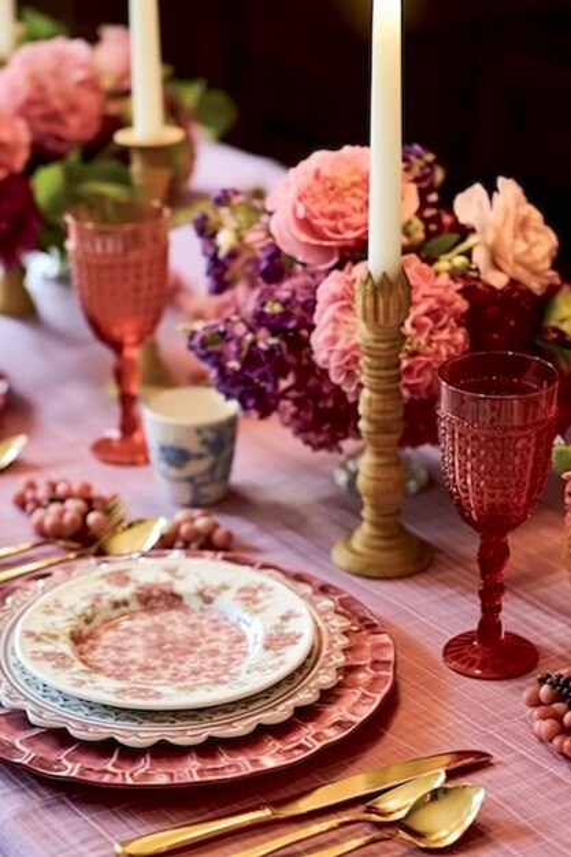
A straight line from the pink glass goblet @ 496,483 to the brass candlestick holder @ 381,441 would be 0.5ft long.
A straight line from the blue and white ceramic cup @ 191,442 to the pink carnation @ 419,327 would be 0.6ft long.
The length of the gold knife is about 0.7ft.
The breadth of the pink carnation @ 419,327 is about 0.3ft.
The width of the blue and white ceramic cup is 0.3ft.
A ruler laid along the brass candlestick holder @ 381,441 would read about 0.6ft.
